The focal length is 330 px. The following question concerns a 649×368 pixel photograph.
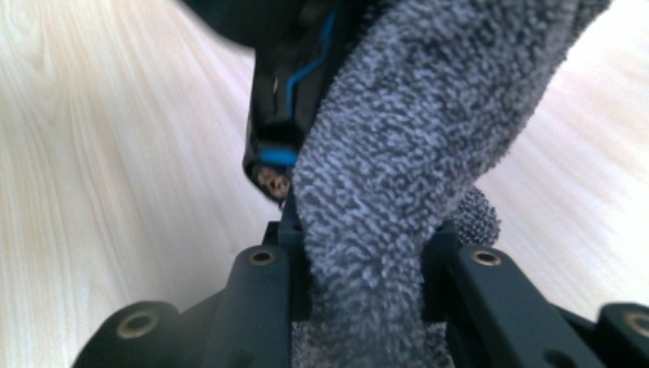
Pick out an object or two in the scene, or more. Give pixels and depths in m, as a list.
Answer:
- soft grey cloth (398, 154): 0.070 m

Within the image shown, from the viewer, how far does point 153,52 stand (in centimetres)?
29.2

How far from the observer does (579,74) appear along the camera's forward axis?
272 mm

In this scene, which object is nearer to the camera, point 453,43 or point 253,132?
point 453,43

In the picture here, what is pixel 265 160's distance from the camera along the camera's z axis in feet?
0.378

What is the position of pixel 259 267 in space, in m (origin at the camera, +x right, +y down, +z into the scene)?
(-0.013, 0.017, 0.069)

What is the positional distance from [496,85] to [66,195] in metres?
0.261

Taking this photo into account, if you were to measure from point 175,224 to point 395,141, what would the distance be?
0.593 ft

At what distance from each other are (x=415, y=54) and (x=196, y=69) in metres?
0.256

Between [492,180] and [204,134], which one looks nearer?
[492,180]

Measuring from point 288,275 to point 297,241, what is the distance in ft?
0.038

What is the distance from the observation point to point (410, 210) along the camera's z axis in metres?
0.071

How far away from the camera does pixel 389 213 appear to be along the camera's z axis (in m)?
0.071

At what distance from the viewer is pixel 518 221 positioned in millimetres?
208

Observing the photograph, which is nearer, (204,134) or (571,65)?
(204,134)

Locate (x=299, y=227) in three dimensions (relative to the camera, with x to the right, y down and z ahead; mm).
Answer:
(-6, 11, 79)

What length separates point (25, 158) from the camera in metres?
0.238

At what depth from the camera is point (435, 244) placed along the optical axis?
0.251 feet
